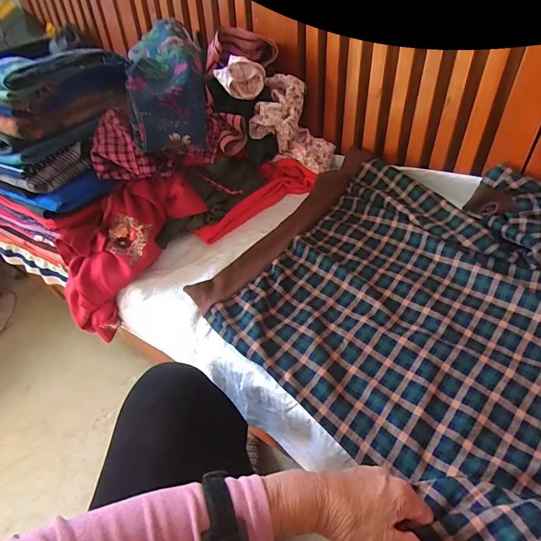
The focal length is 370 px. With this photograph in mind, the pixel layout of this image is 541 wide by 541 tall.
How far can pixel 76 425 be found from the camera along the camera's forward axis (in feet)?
2.79

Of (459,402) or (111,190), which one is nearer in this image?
(459,402)

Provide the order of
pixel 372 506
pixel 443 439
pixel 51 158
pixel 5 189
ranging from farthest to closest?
pixel 5 189 → pixel 51 158 → pixel 443 439 → pixel 372 506

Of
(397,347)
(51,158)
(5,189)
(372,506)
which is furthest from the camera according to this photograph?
(5,189)

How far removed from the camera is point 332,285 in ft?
1.83

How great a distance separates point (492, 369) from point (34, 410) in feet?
3.31

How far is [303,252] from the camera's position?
0.60 m

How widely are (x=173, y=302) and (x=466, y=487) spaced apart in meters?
0.44

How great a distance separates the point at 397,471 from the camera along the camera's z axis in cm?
39.0

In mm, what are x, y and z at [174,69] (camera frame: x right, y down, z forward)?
(-170, -354, 643)

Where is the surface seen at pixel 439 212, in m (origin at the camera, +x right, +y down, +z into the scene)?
(0.285, -0.097, 0.616)

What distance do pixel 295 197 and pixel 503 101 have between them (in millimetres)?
371

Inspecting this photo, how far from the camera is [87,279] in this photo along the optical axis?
0.60 meters

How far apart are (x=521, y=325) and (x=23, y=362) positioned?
120.7 centimetres

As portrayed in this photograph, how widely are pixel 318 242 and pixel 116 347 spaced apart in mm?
677

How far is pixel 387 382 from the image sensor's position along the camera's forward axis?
453 mm

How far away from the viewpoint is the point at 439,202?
24.40 inches

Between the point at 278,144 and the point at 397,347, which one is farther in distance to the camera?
the point at 278,144

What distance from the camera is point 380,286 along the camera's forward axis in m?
0.56

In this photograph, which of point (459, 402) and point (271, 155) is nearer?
point (459, 402)

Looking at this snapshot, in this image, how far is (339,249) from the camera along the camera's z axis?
61.9cm

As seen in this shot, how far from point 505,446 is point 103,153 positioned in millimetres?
668

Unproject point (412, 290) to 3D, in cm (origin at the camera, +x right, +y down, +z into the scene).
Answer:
(20.9, 3.0, 53.6)
